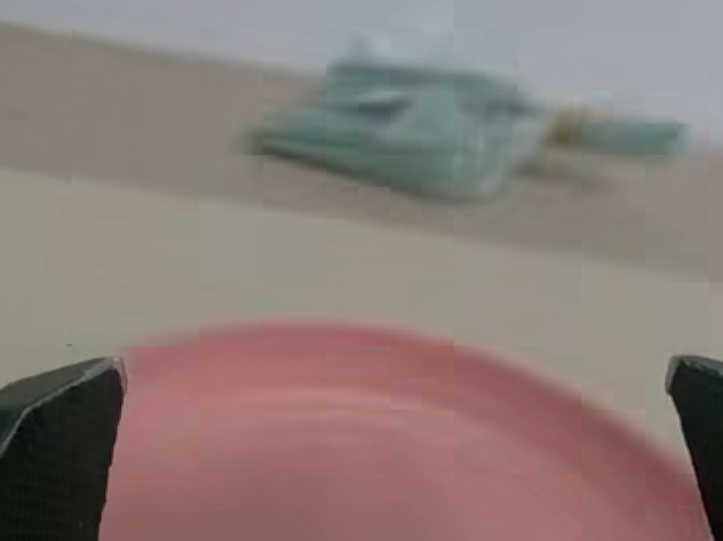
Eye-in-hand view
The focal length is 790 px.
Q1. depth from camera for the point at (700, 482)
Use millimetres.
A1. 95 millimetres.

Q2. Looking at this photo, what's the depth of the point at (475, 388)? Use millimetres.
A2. 217 millimetres.

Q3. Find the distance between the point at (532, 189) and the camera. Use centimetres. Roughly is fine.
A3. 41 centimetres.

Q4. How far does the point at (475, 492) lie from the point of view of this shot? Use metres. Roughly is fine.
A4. 0.20 metres.

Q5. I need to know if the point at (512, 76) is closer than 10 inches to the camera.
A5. No.

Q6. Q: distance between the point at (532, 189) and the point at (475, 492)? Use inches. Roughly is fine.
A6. 9 inches.

